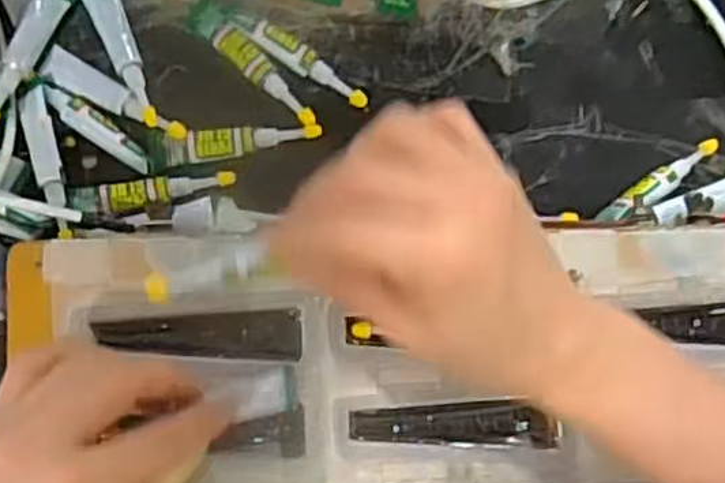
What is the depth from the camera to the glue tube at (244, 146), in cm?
42.0
